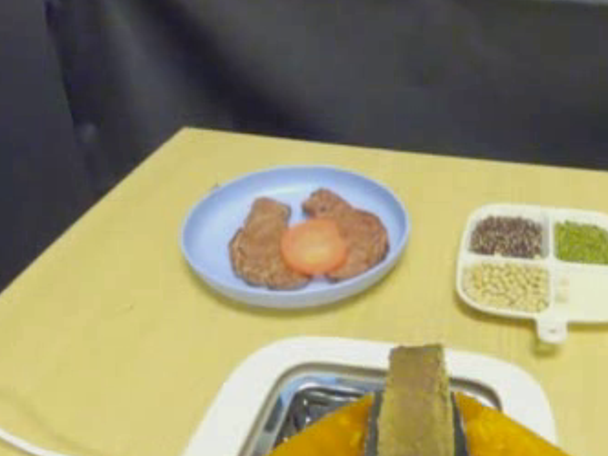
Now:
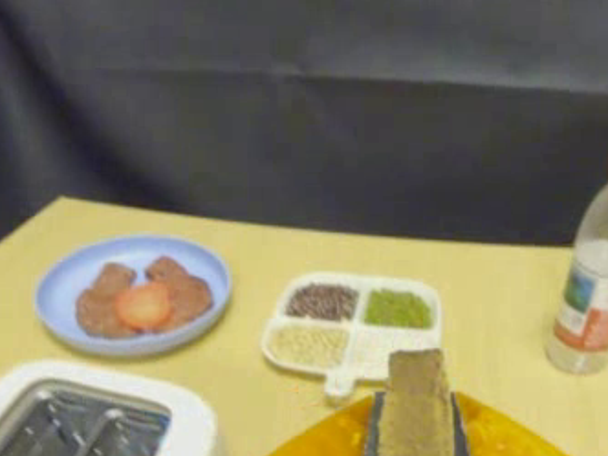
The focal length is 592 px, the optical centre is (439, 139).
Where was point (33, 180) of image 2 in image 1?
[151, 110]
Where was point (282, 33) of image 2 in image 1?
out of view
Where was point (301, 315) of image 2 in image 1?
[489, 253]
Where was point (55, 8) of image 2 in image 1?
out of view
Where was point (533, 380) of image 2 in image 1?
out of view
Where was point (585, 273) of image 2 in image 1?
out of view
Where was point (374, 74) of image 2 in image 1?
out of view
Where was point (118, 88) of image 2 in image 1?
[252, 10]
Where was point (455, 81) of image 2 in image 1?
out of view
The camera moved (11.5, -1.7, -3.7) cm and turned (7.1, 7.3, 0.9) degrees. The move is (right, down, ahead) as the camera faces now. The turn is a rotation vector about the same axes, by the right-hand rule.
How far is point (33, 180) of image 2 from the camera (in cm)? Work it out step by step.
Same point in image 1: (151, 110)
Lens distortion: too large to triangulate
Depth ≈ 76.4 cm
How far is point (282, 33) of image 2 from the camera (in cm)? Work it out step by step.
Same point in image 1: out of view, so can't triangulate
Depth ≈ 73.7 cm
